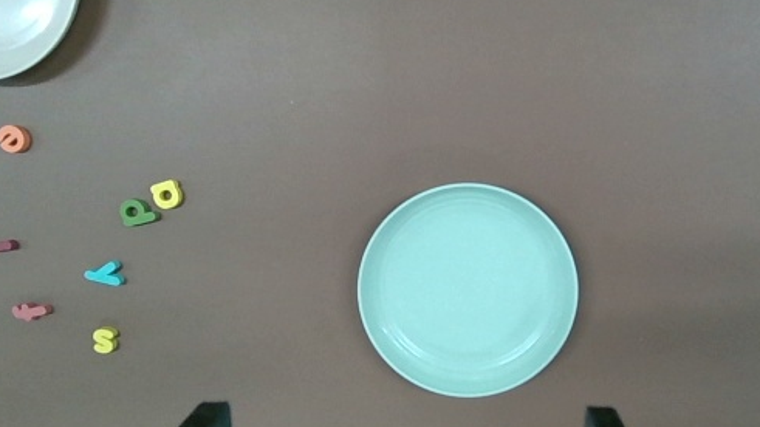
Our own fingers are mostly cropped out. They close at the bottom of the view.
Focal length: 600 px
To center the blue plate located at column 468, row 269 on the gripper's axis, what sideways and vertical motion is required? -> 2.9 cm to the right, then 4.8 cm down
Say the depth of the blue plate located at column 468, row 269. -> 55.5 cm
